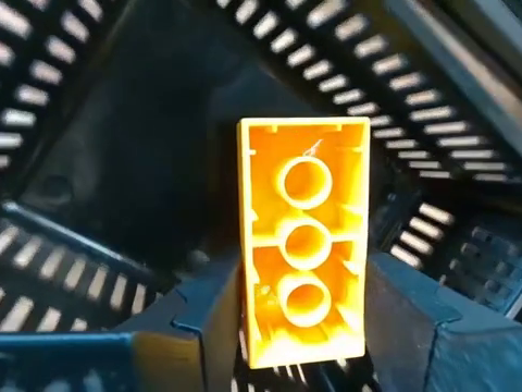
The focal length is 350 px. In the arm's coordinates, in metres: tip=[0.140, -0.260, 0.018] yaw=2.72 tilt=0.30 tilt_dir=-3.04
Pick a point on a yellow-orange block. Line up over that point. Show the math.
Yellow-orange block: at (303, 250)
Going straight down, the gripper lands at: (297, 257)
Offset right in the image ≈ -0.003 m
Offset up in the image ≈ 0.007 m
Image right, in the arm's axes = (cos(yaw), sin(yaw)) = (cos(2.72), sin(2.72)) = (-0.912, 0.409)
Image up, in the arm's axes = (-sin(yaw), cos(yaw)) = (-0.409, -0.912)
Move = offset right * image right + offset up * image up = -0.003 * (-0.912, 0.409) + 0.007 * (-0.409, -0.912) = (0.000, -0.008) m
New position = tip + move = (0.140, -0.260) + (0.000, -0.008) = (0.140, -0.268) m
Distance to move = sqrt(0.000^2 + (-0.008)^2) = 0.008 m
Lined up to begin with (within 0.02 m)? 0.008 < 0.02, so yes
